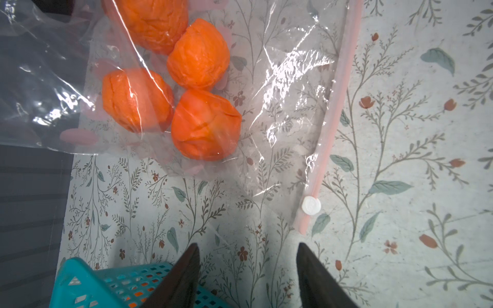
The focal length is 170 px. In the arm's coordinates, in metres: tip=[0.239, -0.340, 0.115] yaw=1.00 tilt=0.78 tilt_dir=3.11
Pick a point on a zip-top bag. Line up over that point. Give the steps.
Zip-top bag: pixel (288, 88)
Spot straight below the gripper: (289, 220)
Gap right in the picture ≈ 0.006 m
Gap up in the picture ≈ 0.138 m
Picture right, in the arm's axes = (cos(yaw), sin(yaw)) = (cos(1.00), sin(1.00)) = (0.540, 0.841)
Picture up, in the arm's axes = (-sin(yaw), cos(yaw)) = (-0.841, 0.540)
Move = gap right · picture right + gap up · picture up = 0.006 · (0.540, 0.841) + 0.138 · (-0.841, 0.540) = (-0.113, 0.080) m
Target = tip + move = (0.239, -0.340) + (-0.113, 0.080) = (0.126, -0.260) m
Distance to move = √((-0.113)² + 0.080²) = 0.138 m
Lined up before the move (within 0.02 m)? 0.138 ≥ 0.02, so no
